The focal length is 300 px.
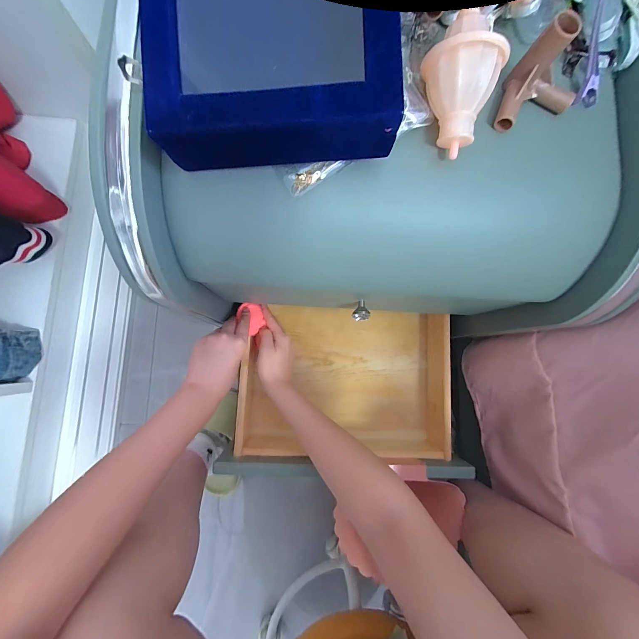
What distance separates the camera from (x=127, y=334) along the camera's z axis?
2.102ft

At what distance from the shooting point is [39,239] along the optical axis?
50.4 cm

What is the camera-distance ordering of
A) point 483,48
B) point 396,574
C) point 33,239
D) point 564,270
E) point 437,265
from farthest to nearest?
point 33,239 → point 437,265 → point 564,270 → point 396,574 → point 483,48

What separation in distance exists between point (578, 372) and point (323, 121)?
1.215 feet

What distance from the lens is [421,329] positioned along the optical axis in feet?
1.810

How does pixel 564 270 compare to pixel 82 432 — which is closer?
pixel 564 270

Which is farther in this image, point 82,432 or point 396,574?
point 82,432

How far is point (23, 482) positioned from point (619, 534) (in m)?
0.859

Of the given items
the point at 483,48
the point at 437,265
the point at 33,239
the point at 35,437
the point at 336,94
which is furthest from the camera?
the point at 35,437

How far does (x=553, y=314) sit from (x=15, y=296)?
857mm

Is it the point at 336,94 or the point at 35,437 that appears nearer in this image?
the point at 336,94

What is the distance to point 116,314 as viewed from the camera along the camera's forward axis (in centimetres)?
63.7

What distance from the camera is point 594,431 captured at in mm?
322

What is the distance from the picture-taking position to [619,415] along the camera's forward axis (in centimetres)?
29.9

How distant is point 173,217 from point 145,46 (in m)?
0.105

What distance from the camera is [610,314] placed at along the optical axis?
0.283 meters

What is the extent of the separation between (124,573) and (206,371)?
0.191 meters

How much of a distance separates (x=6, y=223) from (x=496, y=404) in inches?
31.58

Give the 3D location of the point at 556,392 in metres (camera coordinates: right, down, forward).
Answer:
(0.287, 0.088, 0.361)

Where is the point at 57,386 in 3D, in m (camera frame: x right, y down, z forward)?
(-0.511, 0.131, 0.594)

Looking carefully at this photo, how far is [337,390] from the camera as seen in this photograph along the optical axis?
1.740 feet

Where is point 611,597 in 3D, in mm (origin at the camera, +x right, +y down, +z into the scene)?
(222, 211, 229)

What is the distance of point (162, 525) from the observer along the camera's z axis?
333 mm
